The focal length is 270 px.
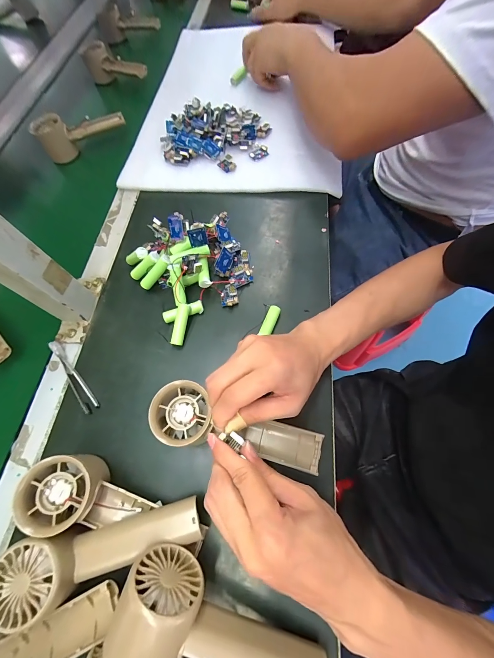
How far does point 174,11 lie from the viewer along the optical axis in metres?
0.832

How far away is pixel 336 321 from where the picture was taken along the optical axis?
28.8cm

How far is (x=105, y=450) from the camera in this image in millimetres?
284

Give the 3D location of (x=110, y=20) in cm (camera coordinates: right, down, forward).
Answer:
(-34.5, -78.0, 68.4)

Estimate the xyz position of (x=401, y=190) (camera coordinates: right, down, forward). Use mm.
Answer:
(288, -259, 506)

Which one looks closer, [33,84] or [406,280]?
[406,280]

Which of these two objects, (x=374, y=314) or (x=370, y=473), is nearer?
(x=374, y=314)

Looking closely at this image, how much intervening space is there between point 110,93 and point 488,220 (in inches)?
33.00

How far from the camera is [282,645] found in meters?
0.197

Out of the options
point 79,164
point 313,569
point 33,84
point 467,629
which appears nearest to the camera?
point 313,569

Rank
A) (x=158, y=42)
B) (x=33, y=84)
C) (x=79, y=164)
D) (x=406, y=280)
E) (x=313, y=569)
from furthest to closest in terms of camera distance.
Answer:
(x=33, y=84) → (x=158, y=42) → (x=79, y=164) → (x=406, y=280) → (x=313, y=569)

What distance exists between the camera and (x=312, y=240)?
0.380m

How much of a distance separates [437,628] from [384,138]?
452 millimetres

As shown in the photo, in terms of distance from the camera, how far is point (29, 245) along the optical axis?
26.6 centimetres

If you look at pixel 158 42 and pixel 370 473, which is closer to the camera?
pixel 370 473

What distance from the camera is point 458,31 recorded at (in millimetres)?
247

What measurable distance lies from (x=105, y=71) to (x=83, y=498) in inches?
32.26

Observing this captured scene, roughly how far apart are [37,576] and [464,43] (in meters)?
0.570

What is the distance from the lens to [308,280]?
365mm

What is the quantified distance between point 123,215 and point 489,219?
0.607 metres

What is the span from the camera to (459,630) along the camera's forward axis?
19.1 cm

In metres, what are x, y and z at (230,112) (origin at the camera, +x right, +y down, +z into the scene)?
(-0.030, -0.395, 0.493)

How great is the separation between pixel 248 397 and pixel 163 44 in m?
0.943
